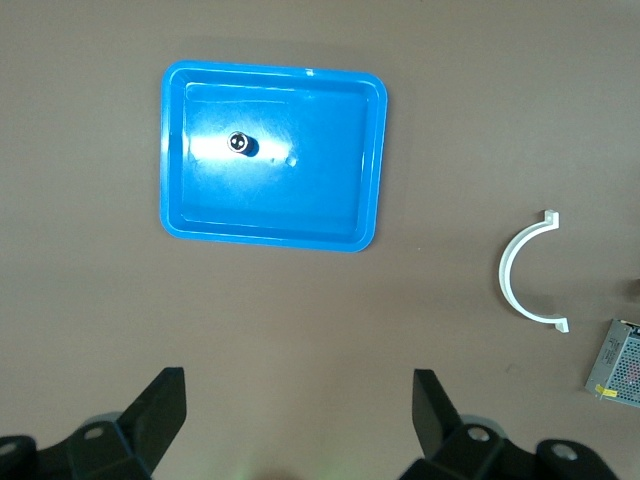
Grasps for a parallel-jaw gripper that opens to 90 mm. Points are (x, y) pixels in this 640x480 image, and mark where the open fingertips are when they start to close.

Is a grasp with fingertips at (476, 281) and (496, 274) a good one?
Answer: No

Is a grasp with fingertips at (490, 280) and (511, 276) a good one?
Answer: Yes

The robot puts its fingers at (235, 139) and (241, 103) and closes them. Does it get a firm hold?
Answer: No

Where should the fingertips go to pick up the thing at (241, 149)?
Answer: [[237, 159], [249, 128]]

